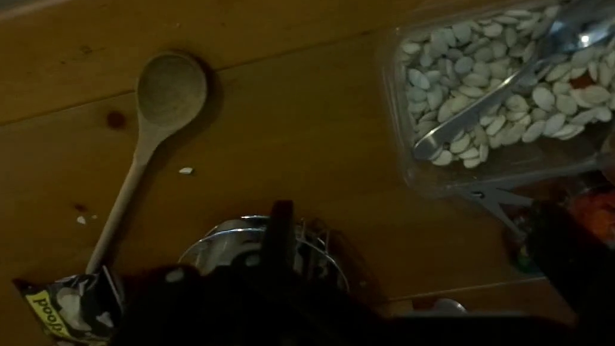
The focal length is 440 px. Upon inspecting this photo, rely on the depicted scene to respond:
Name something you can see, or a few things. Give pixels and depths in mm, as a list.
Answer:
- dark snack packet (78, 312): 475 mm
- metal spoon (499, 89): 308 mm

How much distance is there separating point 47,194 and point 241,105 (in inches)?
9.03

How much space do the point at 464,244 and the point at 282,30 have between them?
279 millimetres

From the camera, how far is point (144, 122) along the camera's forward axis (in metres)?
0.38

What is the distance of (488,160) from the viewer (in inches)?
13.15

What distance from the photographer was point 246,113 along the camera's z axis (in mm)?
379

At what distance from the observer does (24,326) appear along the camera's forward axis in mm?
578

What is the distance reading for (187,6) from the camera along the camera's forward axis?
0.33 m

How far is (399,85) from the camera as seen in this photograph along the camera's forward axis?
314 millimetres

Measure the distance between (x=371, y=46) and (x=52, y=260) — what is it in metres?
0.42

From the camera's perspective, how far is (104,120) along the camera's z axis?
0.40 m

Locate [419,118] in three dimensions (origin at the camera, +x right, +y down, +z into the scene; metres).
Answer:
(0.084, -0.041, 0.323)

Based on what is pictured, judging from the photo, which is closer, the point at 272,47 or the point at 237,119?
the point at 272,47

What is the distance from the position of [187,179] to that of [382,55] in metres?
0.22

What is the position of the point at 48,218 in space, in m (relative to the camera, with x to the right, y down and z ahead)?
(-0.268, 0.047, 0.471)

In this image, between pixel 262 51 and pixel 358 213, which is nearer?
pixel 262 51

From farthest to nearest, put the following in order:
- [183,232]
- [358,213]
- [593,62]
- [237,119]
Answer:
[183,232] → [358,213] → [237,119] → [593,62]

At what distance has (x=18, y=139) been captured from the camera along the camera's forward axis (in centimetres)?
41.6
